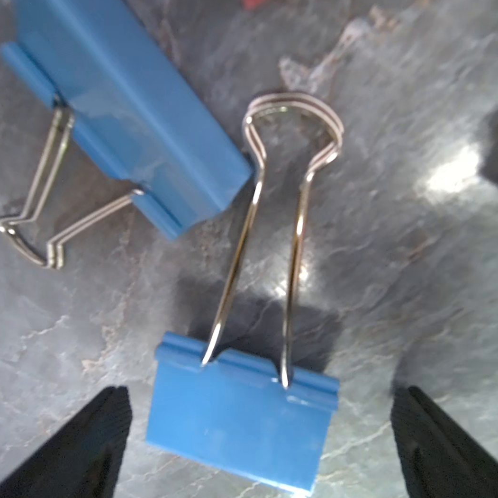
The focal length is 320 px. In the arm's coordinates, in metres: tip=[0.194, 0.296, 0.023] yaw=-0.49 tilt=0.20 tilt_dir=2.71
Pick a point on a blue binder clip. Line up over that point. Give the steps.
Blue binder clip: pixel (238, 426)
Going straight down, the gripper lands at: (259, 408)
Error right in the picture ≈ -0.004 m
Error up in the picture ≈ 0.001 m
Picture right, in the arm's axes = (cos(yaw), sin(yaw)) = (cos(-0.49), sin(-0.49)) = (0.882, -0.471)
Picture up, in the arm's axes = (-sin(yaw), cos(yaw)) = (0.471, 0.882)
Move = error right × picture right + error up × picture up = -0.004 × (0.882, -0.471) + 0.001 × (0.471, 0.882) = (-0.003, 0.003) m
New position = tip + move = (0.194, 0.296) + (-0.003, 0.003) = (0.191, 0.299) m
Distance to move = √((-0.003)² + 0.003²) = 0.004 m
Already lined up (within 0.02 m)? 0.004 < 0.02, so yes
